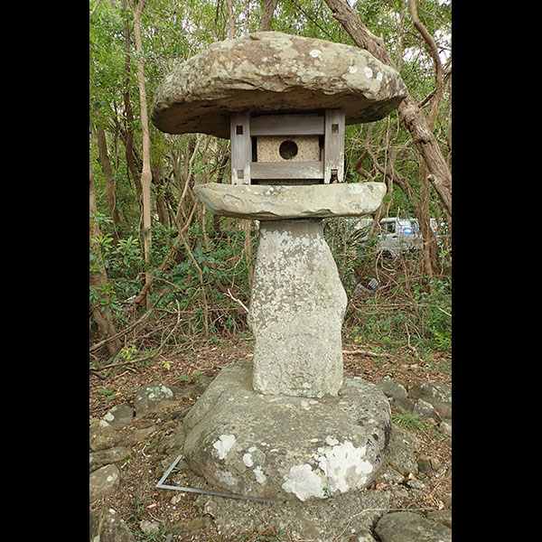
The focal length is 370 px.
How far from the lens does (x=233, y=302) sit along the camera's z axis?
543 centimetres

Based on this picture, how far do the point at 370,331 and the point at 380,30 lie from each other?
205 inches

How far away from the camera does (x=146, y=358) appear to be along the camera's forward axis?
4.29 metres

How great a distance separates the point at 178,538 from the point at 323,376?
4.56 feet

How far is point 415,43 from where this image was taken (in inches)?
254

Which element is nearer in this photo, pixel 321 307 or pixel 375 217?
pixel 321 307

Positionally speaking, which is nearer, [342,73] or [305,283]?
[342,73]

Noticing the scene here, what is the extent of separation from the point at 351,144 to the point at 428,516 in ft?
20.8

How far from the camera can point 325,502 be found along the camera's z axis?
7.28 ft

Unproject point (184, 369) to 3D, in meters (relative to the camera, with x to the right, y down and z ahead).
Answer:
(-0.99, 1.12, 4.24)

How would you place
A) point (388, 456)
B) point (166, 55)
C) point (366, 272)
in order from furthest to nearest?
1. point (366, 272)
2. point (166, 55)
3. point (388, 456)

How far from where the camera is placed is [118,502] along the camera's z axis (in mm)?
2303

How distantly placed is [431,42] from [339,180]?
2984 mm

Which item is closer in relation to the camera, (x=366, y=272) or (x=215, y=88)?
(x=215, y=88)

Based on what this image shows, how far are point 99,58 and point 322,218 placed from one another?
4.81 metres

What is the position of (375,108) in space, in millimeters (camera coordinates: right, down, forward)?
(759, -1180, 2689)

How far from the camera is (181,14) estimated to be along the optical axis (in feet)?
18.8

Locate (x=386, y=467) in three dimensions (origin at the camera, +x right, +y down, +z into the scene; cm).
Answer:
(79, 134, 252)

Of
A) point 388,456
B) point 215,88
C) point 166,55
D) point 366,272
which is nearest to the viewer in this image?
point 215,88

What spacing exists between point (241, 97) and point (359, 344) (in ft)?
11.6

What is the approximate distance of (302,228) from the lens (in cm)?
284

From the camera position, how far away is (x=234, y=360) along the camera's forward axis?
4.39m

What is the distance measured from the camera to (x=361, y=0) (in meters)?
6.30
